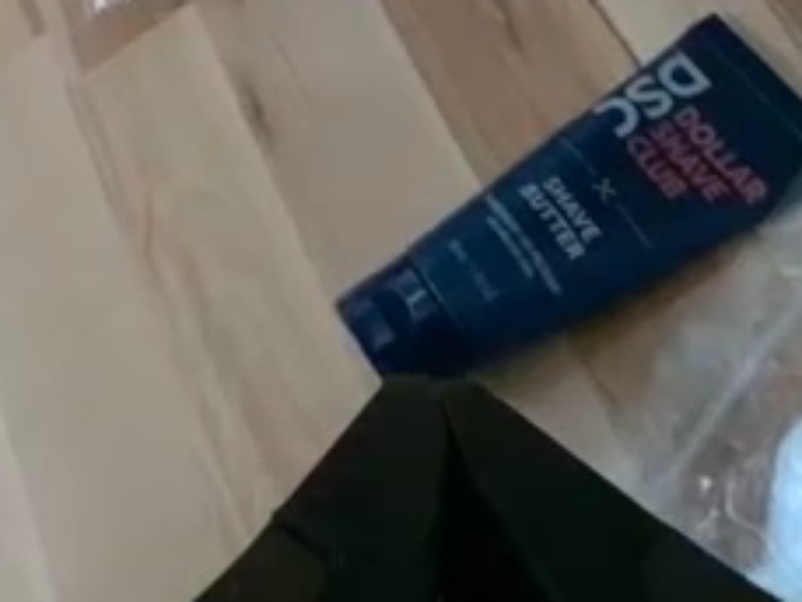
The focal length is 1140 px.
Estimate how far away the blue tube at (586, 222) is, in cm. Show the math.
True span ≈ 3.4 cm
Edges: (534, 154), (637, 288)
Span in pixels = √((637 - 534)² + (288 - 154)²) = 169 px
Distance = focal length × true span / span in pixels = 1140 × 3.4 / 169 = 22.9 cm
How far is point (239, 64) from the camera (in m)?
0.29
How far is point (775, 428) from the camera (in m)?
0.21
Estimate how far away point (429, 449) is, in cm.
8.8
